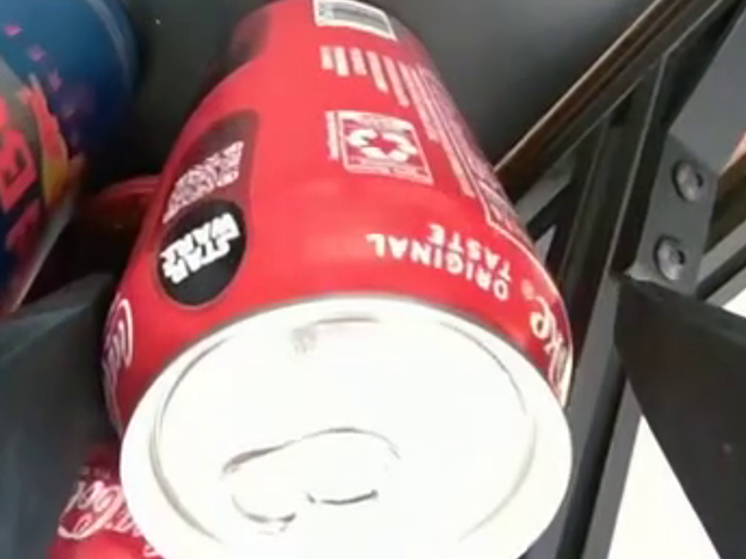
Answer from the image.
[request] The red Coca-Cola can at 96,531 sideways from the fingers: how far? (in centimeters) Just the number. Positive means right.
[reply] -4.1
